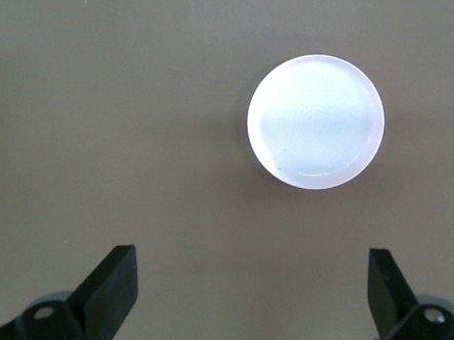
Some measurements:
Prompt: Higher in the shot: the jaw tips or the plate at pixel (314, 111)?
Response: The plate at pixel (314, 111)

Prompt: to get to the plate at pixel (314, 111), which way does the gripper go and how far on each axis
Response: Right: 6.0 cm; up: 1.8 cm; forward: 38.9 cm

